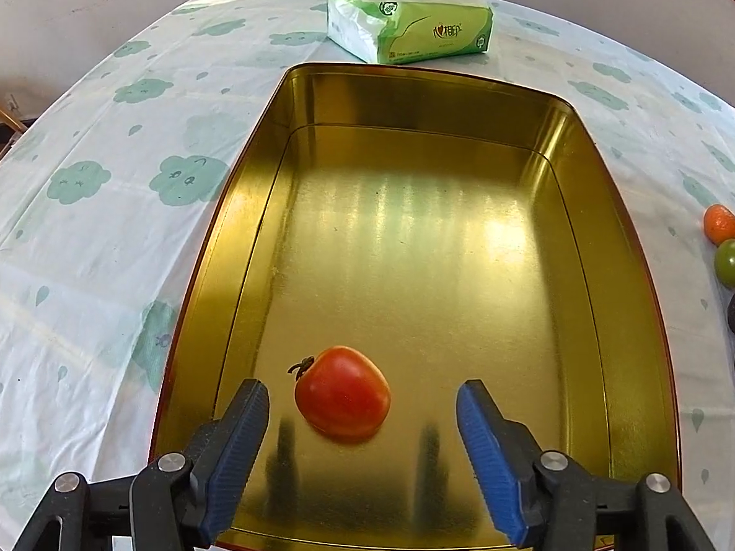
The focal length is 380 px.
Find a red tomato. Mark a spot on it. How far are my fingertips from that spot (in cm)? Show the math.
Where the fingertips would meet: pixel (362, 388), depth ≈ 13.1 cm
Red tomato: pixel (344, 392), depth ≈ 12.6 cm
Ahead = object depth − fingertip depth = 12.6 − 13.1 = -0.5 cm
Right of the fingertips ≈ -0.6 cm
Down from the fingertips ≈ 0.0 cm
Straight-line distance = √(ahead² + right² + down²) = √((-0.5)² + (-0.6)² + 0.0²) = 0.8 cm
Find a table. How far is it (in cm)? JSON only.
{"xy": [56, 240], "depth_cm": 19.1}
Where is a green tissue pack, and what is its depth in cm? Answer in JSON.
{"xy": [414, 22], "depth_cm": 26.0}
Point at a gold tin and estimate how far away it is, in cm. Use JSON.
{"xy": [638, 338], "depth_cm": 13.2}
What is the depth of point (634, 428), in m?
0.123
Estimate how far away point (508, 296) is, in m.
0.180
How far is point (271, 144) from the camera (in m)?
0.191
